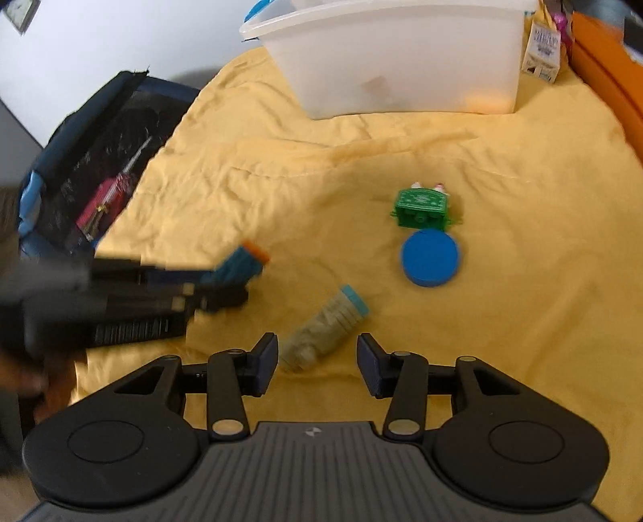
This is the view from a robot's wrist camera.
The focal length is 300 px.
**Question:** How much greater is the camera distance to the dark open bag located at (101, 169) than to the white container located at (402, 52) (meters)? No need to be exact.
**Answer:** 0.57

**Question:** Estimate the distance between the camera and the surface at (117, 295). (in meters) No need to be exact.
**Answer:** 0.13

**Question:** In the actual world, the white container located at (402, 52) is how far from the light blue cap located at (355, 301) (meters)? No need to be exact.
**Answer:** 0.22

**Question:** In three-dimensional space, how far apart are the surface at (381, 147) and the green toy located at (422, 207) (meters)? No need to be exact.
**Answer:** 0.09

**Question:** Tell me the distance from the camera to the surface at (381, 147). (in meters) No need to be exact.
**Answer:** 0.25

**Question:** From the camera, how far is the blue disc located at (430, 259) (meters)? No need to be exact.
**Answer:** 0.18

